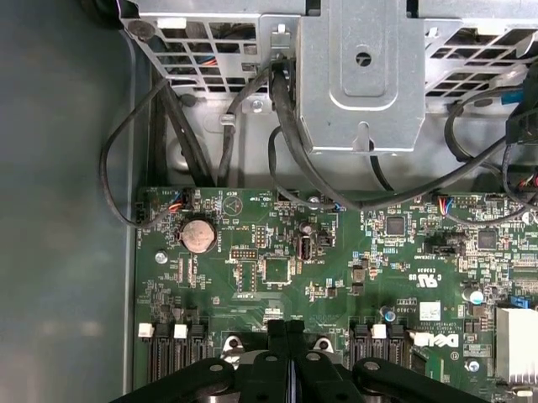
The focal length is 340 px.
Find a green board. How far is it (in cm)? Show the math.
Pixel: (253, 280)
Opposite edges: (136, 254), (496, 305)
Size in pixels = √((496 - 136)² + (305 - 254)²) = 364 px
Actual size ≈ 22.8 cm
Depth = focal length · actual size / size in pixels = 340 · 22.8 / 364 = 21.3 cm
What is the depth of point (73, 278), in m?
0.15
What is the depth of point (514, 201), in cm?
20.9
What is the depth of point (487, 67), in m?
0.17
